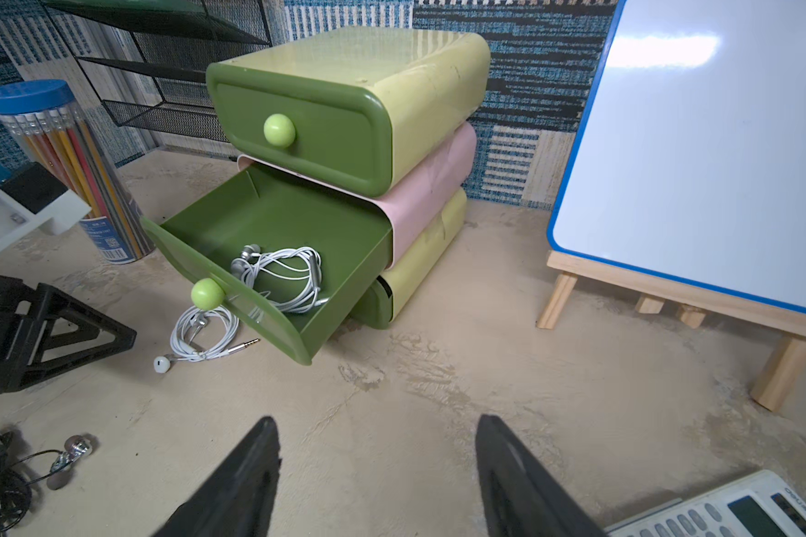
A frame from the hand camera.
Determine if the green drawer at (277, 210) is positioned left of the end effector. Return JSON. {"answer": true}
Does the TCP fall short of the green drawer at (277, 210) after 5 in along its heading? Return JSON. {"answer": true}
